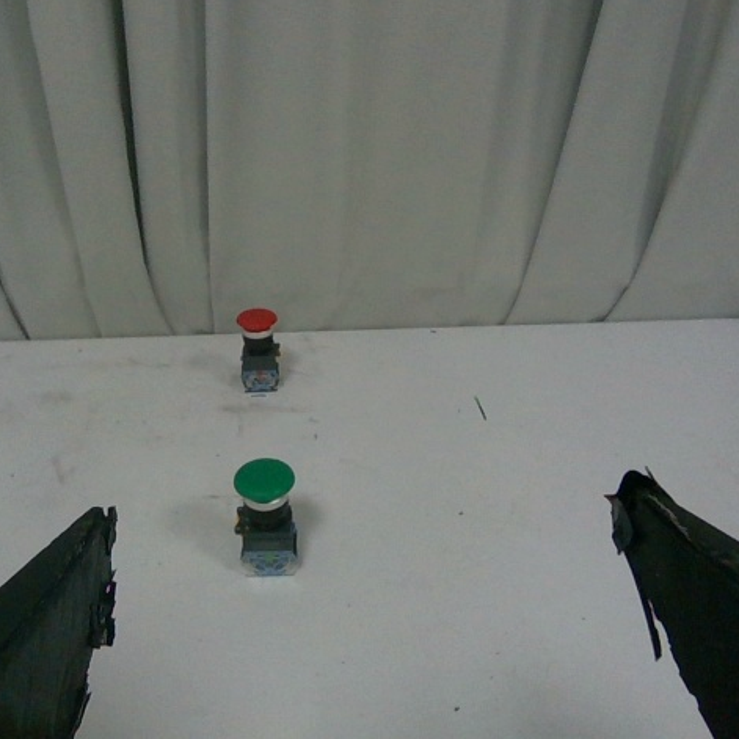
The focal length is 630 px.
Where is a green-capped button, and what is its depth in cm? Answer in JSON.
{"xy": [264, 480], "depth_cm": 38.6}
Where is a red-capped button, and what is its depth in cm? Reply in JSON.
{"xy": [256, 322], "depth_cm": 57.9}
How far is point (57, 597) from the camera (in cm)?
8.0
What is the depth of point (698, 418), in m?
0.561
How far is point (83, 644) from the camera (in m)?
0.088
